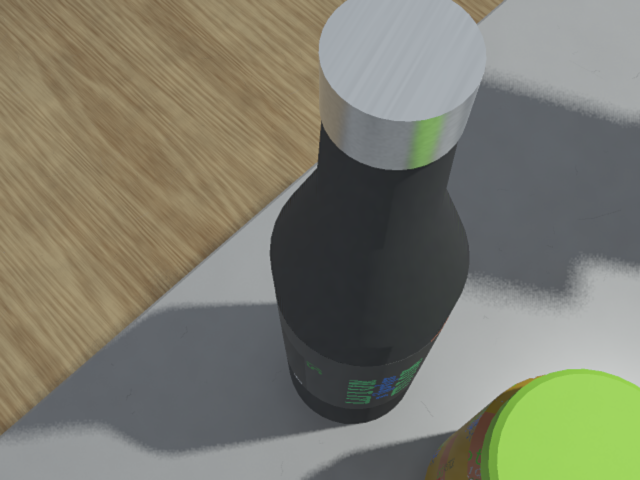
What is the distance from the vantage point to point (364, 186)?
145 mm

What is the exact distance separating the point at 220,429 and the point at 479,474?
0.148 metres

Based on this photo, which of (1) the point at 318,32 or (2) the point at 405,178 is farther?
(1) the point at 318,32

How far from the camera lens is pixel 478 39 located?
12.7cm

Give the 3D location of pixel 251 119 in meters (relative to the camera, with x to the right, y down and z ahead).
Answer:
(-0.108, -0.190, 1.112)

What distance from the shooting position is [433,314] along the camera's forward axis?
0.649 feet

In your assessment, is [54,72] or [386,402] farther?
[54,72]

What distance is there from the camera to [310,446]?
32.3 cm

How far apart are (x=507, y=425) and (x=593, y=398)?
0.027 m

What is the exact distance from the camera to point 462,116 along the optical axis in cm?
12.8

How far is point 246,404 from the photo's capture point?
13.00 inches

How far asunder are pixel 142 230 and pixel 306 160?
26.7 cm

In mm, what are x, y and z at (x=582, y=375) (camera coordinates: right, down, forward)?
(77, 40, 208)

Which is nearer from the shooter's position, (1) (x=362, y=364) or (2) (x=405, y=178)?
(2) (x=405, y=178)

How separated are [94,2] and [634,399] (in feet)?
3.925

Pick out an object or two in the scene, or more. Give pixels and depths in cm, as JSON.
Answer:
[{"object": "bottle", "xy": [377, 206], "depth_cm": 15.1}]

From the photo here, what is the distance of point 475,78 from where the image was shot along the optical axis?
4.88 inches

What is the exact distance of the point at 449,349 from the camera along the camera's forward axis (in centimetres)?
34.1
